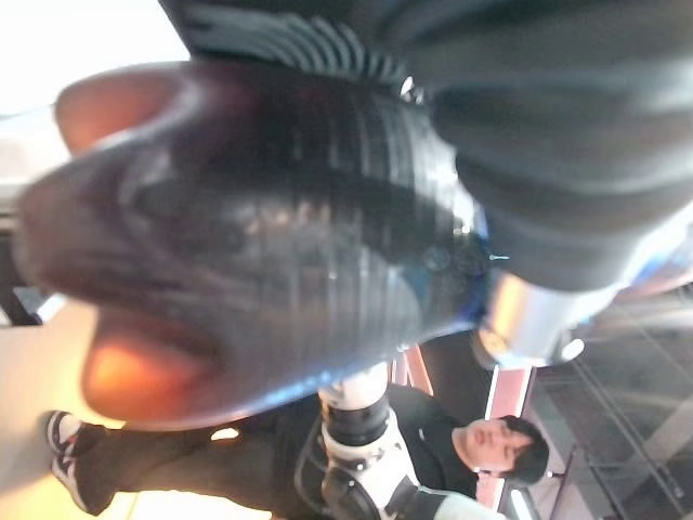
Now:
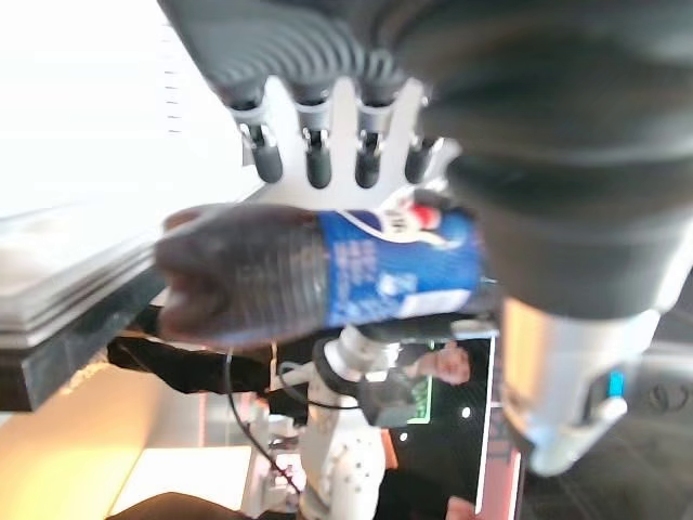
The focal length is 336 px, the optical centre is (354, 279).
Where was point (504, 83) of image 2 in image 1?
on the gripper
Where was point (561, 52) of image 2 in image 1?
on the gripper
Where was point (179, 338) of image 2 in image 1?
moved
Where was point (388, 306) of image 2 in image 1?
moved
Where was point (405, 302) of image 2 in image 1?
moved
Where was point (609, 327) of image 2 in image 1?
on the gripper
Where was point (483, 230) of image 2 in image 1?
moved
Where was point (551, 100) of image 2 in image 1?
on the gripper
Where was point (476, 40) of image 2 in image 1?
on the gripper
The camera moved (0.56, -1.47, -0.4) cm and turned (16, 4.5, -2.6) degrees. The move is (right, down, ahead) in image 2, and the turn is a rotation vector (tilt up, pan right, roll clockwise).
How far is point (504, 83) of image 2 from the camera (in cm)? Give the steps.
Same point in image 1: it moves with the camera, so can't triangulate
Depth ≈ 5.4 cm
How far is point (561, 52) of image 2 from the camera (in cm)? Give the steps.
Same point in image 1: it moves with the camera, so can't triangulate
Depth ≈ 4.7 cm
